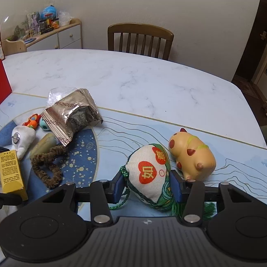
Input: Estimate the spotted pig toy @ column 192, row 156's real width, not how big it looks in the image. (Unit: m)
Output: 0.047 metres.
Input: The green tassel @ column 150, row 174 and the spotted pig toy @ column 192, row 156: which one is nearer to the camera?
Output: The green tassel.
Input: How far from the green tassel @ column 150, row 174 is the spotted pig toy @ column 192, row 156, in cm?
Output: 6.6 centimetres.
